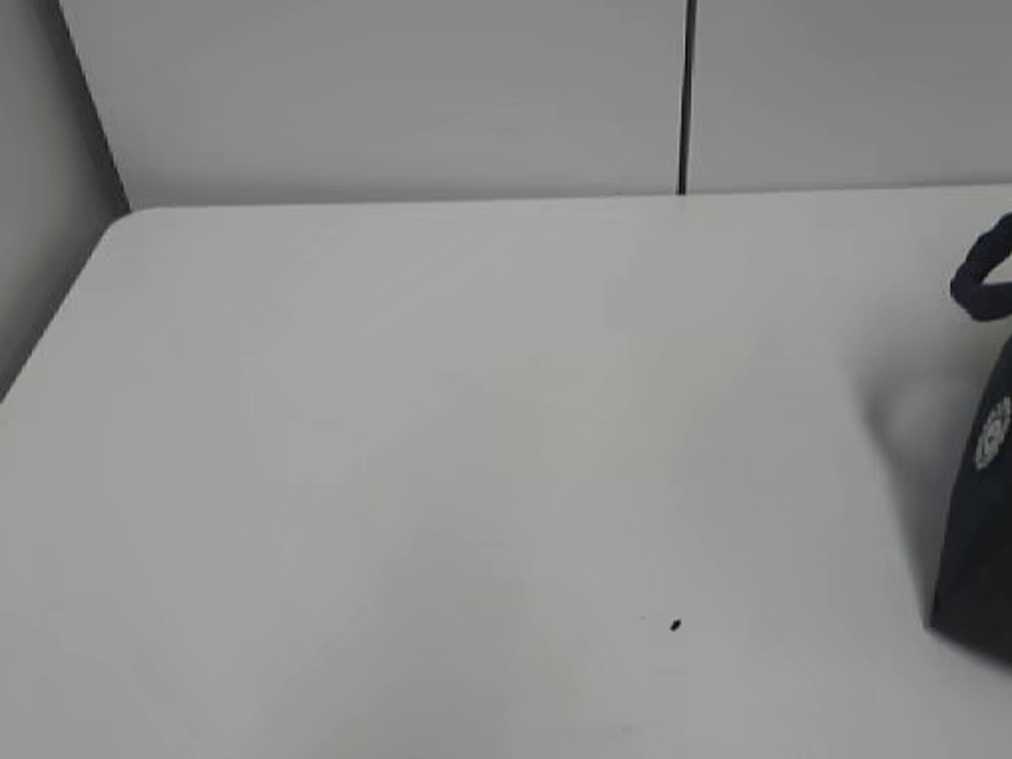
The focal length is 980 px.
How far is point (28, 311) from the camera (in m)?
0.67
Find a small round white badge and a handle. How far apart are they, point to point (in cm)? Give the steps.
Small round white badge: at (995, 431), depth ≈ 44.9 cm
Handle: at (991, 301), depth ≈ 41.9 cm
Offset in the image plane ≈ 5.7 cm
Depth offset = 44.9 - 41.9 = 3.0 cm
Total distance = sqrt(offset in the image plane^2 + depth offset^2) = sqrt(5.7^2 + 3.0^2) = 6.4 cm
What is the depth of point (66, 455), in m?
0.57
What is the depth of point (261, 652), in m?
0.47
